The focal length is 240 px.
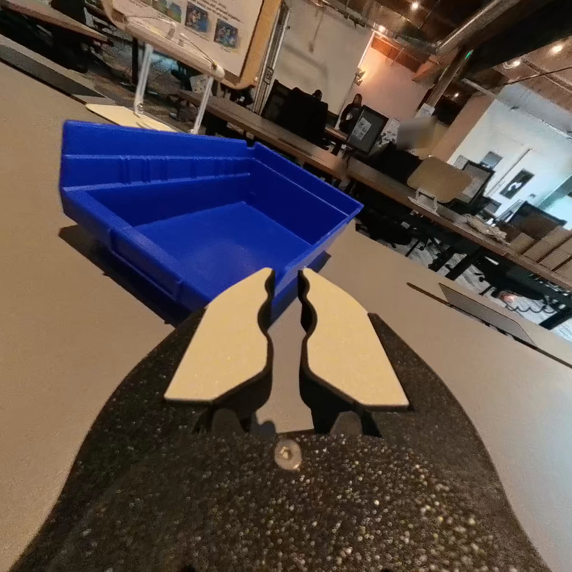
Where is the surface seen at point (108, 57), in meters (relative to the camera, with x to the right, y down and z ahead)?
(-3.199, -4.116, 4.320)

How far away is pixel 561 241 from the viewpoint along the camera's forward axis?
5.825 ft

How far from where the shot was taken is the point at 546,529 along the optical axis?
237 mm

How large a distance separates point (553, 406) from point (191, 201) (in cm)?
68.3

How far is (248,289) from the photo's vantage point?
0.10 metres

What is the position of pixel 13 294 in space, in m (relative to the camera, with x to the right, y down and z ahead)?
(-0.200, 0.006, 0.176)

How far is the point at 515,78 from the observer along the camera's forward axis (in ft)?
15.75

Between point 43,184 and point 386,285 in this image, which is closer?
point 43,184

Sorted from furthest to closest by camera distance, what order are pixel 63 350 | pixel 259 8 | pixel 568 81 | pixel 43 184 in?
pixel 568 81
pixel 259 8
pixel 43 184
pixel 63 350

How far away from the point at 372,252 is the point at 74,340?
0.57 metres

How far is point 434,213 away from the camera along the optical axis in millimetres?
1625

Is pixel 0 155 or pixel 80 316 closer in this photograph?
pixel 80 316

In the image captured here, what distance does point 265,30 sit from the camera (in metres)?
0.47

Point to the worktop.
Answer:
(52,309)

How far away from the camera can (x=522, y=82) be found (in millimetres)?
4842

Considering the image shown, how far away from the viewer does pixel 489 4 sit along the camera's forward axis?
3030mm

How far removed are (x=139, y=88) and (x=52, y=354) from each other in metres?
0.65

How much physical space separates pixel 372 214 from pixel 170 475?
228.8 centimetres
